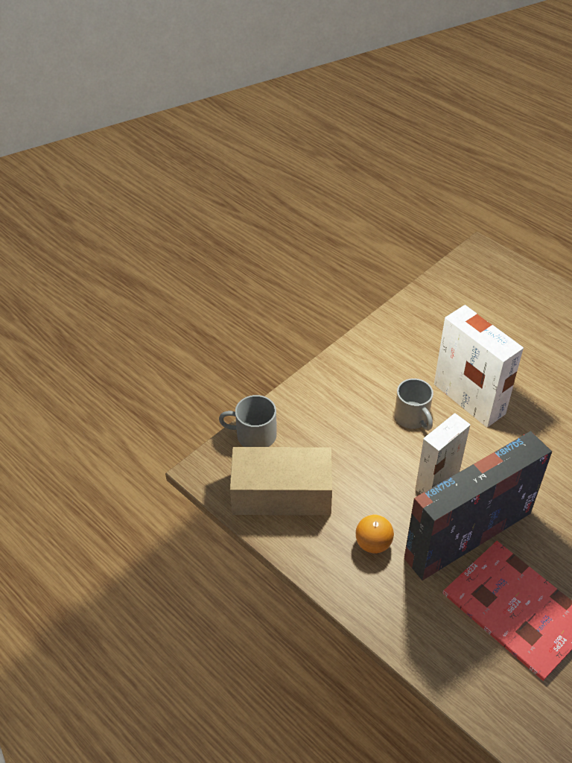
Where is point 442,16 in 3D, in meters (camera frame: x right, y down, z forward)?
(0.767, -1.787, 4.424)

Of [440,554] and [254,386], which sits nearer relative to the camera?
[440,554]

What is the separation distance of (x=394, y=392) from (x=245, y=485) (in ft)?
1.48

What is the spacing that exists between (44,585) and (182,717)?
1.793 feet

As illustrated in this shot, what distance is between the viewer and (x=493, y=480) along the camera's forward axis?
159.8 cm

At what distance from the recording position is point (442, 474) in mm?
1778

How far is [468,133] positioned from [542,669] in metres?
2.81

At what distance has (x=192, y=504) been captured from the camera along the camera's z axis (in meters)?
2.65

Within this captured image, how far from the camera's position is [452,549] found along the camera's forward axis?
1.68 m

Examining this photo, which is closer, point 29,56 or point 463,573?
point 463,573

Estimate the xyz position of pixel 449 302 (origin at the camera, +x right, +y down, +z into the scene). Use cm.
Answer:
(39.7, -19.1, 219.5)

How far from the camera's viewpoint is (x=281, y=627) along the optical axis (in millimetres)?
2388

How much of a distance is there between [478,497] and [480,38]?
346.0 centimetres

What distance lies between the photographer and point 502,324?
7.035 ft

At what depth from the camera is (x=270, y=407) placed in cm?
190.7

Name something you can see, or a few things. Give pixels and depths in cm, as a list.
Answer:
- book (516,608): 164.8 cm
- box (477,365): 185.7 cm

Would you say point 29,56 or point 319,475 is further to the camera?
point 29,56

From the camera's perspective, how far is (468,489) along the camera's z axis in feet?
5.20
